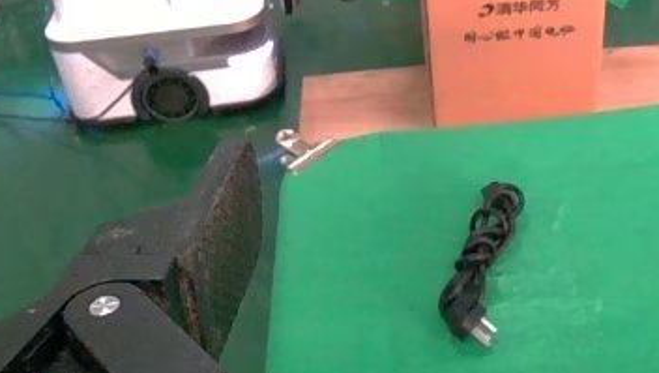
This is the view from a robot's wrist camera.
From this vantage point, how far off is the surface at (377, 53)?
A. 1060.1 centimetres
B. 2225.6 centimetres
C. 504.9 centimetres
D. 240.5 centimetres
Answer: D
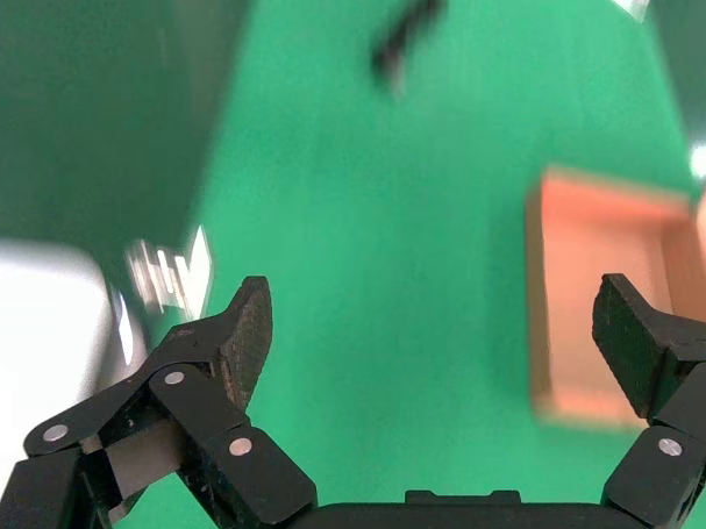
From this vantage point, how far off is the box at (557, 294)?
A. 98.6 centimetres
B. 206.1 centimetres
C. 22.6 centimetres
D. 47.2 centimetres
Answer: D
